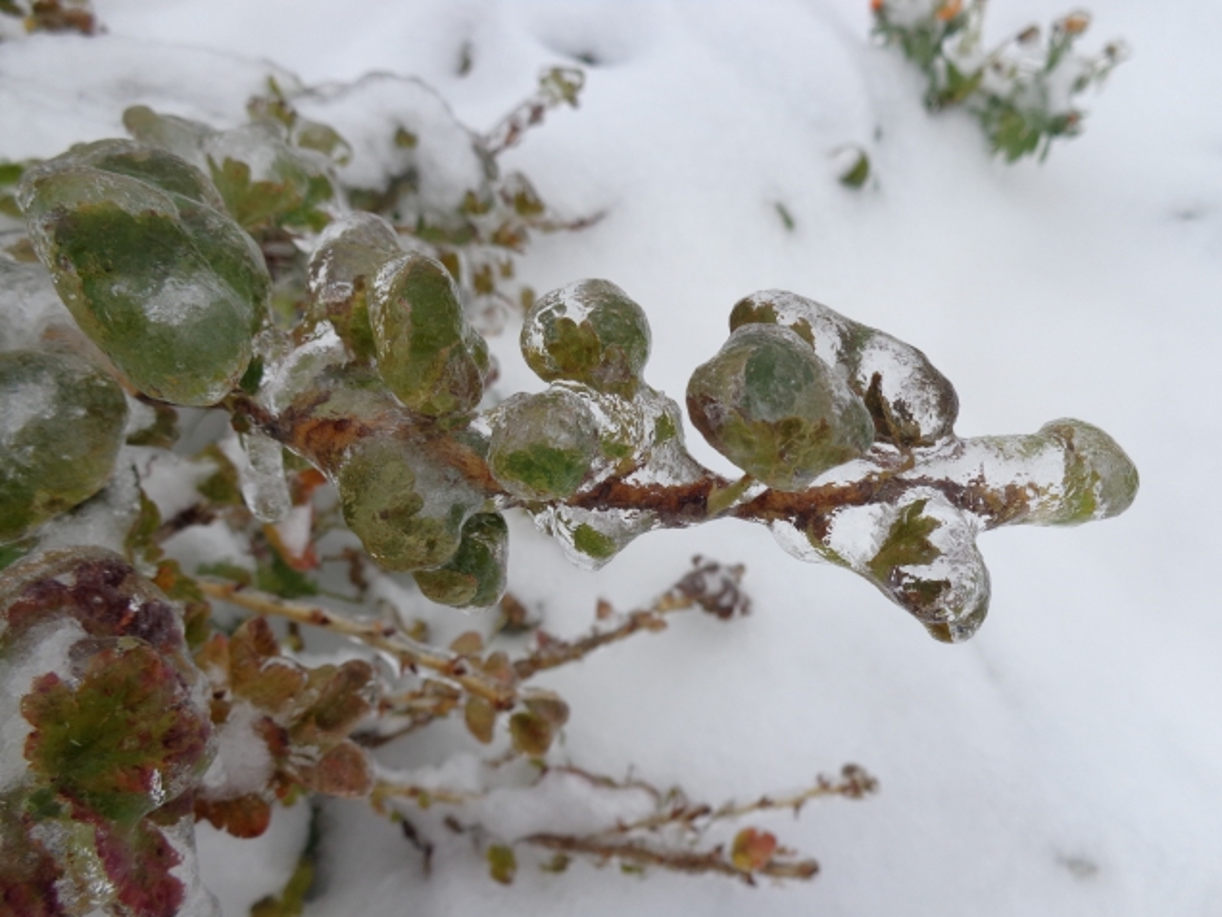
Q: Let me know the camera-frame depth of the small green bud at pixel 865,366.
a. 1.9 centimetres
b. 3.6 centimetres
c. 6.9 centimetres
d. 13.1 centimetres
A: d.
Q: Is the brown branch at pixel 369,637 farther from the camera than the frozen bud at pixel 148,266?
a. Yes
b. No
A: a.
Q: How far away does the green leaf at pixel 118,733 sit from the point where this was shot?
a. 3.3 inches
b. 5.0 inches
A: b.
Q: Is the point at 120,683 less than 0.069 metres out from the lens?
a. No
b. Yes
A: a.
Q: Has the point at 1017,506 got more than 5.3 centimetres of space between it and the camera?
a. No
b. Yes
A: b.
